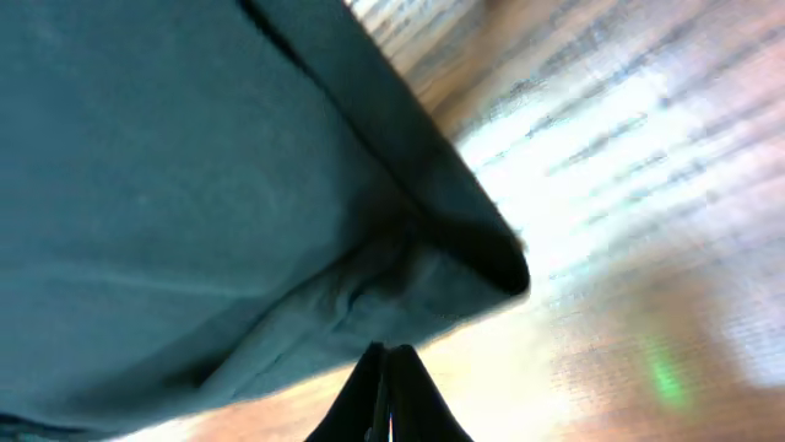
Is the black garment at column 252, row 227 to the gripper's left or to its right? left
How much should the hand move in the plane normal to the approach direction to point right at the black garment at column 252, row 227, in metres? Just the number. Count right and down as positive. (-0.041, -0.020)
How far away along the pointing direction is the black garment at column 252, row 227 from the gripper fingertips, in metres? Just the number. 0.034
